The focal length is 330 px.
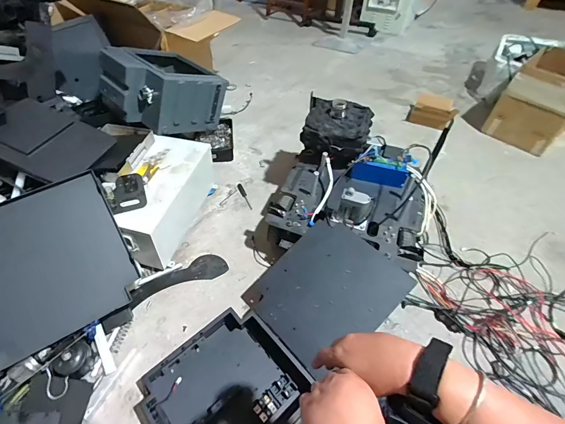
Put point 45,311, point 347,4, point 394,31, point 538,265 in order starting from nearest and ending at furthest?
point 45,311
point 538,265
point 347,4
point 394,31

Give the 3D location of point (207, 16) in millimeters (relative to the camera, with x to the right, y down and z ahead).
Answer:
(-344, -894, 1411)

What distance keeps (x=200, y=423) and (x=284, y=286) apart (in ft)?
1.218

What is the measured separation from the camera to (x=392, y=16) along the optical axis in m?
2.007

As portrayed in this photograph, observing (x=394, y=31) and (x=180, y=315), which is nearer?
(x=180, y=315)

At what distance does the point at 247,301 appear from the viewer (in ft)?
3.243

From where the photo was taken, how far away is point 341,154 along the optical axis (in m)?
1.071

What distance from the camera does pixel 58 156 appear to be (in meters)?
0.890

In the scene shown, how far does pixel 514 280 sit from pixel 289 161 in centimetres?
83.6

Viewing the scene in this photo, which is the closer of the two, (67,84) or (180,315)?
(180,315)

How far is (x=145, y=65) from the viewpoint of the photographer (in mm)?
1084

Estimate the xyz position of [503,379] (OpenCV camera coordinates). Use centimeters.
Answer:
(53.1, 40.6, 89.0)

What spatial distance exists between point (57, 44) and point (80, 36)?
0.348 feet

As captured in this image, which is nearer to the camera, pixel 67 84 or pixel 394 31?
pixel 67 84

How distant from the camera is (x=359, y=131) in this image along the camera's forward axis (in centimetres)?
101.1

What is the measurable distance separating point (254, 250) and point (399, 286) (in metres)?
0.457

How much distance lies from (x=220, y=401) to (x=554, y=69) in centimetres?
165.7

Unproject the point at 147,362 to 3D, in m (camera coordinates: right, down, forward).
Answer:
(-0.364, 0.400, 0.852)

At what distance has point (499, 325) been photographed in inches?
37.97

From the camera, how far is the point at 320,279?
34.57 inches

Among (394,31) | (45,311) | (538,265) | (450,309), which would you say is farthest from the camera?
(394,31)

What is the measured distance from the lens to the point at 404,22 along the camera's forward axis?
2036 mm

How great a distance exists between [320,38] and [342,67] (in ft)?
1.503
